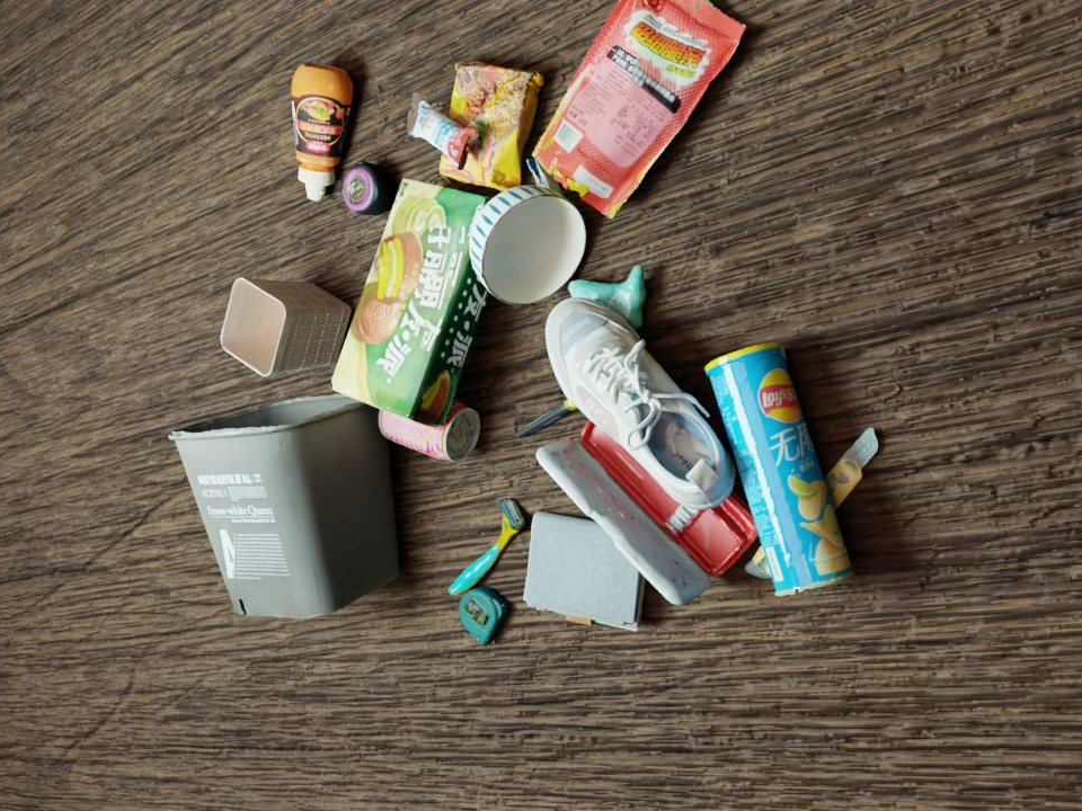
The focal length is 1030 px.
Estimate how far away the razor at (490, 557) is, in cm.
112.3
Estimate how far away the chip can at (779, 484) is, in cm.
89.7
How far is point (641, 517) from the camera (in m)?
0.92
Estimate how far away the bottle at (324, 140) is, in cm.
117.1
